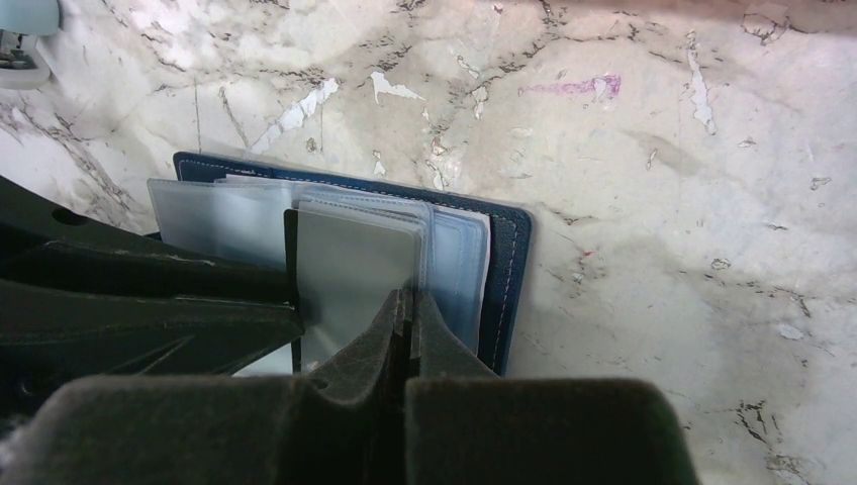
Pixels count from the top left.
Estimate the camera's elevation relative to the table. About 12.6 centimetres.
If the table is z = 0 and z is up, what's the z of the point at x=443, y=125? About 0.0 centimetres.
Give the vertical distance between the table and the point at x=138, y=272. About 5.2 centimetres.
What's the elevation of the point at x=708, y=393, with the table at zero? About 0.0 centimetres.
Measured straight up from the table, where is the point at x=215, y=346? About 4.4 centimetres.
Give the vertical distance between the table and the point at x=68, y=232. About 6.2 centimetres.
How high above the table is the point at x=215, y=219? About 1.7 centimetres.
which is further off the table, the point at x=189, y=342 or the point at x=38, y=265 The point at x=38, y=265.
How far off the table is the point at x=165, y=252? About 4.2 centimetres.
